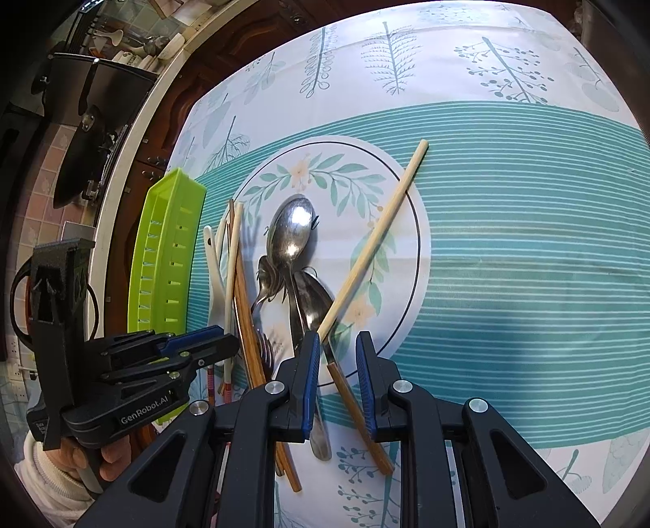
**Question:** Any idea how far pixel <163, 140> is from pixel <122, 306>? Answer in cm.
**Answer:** Somewhere around 40.7 centimetres.

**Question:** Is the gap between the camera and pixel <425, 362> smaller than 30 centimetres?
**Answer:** yes

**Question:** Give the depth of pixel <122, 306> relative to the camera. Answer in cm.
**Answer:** About 38.9 centimetres from the camera.

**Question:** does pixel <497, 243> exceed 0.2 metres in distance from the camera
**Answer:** no

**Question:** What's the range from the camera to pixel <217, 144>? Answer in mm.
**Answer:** That's 269 millimetres.

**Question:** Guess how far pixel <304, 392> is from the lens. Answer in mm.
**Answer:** It's 77 millimetres away.

